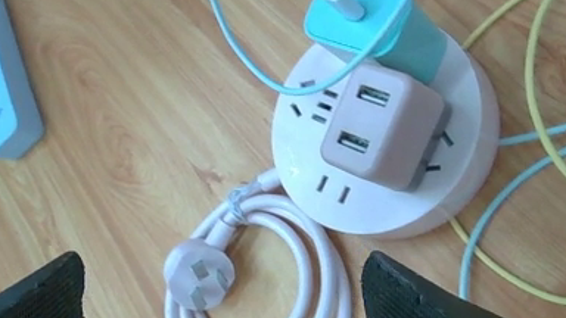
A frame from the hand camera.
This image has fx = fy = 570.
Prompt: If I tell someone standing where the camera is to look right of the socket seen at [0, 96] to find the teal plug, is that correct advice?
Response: yes

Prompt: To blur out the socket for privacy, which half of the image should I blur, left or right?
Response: left

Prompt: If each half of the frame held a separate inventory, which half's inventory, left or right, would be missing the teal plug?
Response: left

